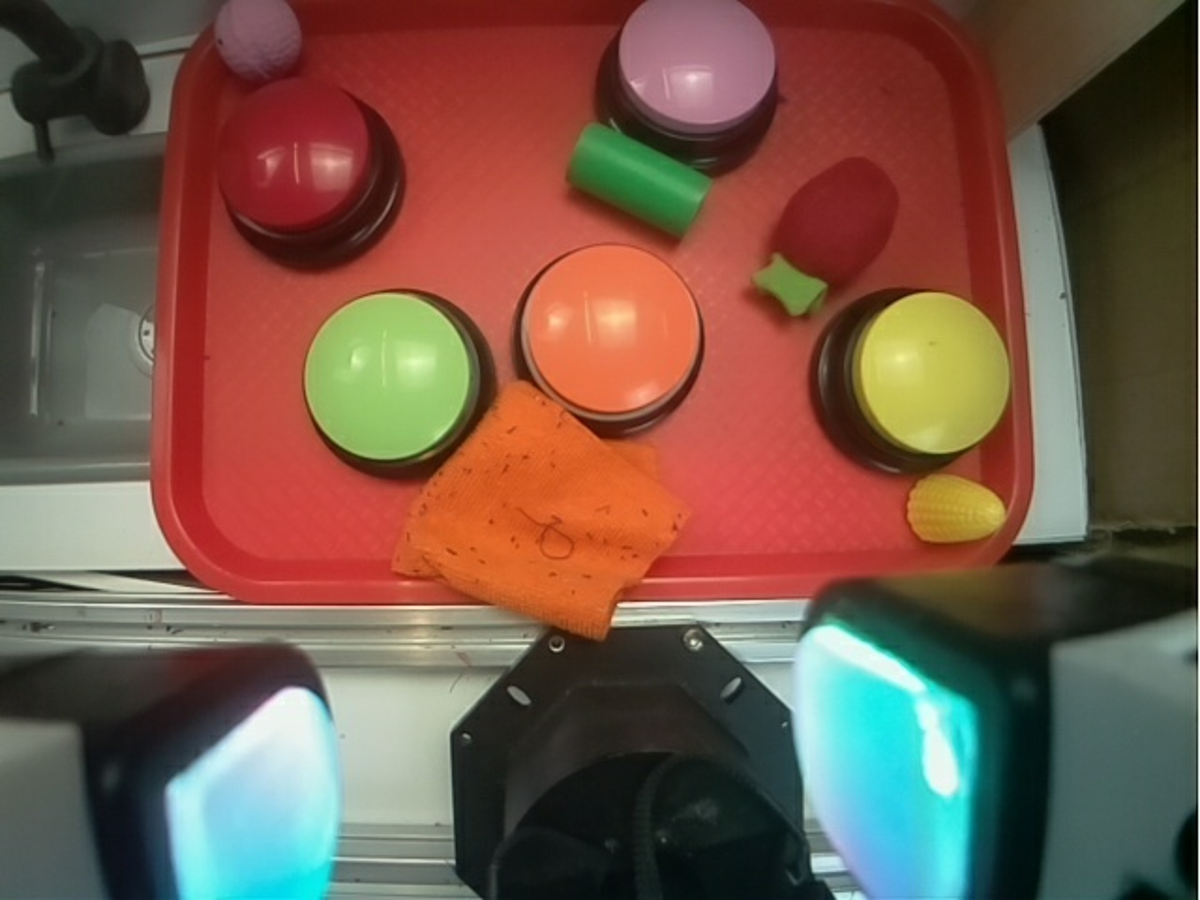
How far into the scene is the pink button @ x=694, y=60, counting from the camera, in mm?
265 mm.
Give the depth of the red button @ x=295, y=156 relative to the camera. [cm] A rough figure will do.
27 cm.
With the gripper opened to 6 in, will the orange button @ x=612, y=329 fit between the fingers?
Yes.
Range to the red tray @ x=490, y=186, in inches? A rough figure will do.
12 in.
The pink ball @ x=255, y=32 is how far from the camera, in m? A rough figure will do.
0.28 m.
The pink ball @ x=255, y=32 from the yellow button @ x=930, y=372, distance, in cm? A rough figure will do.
35 cm.
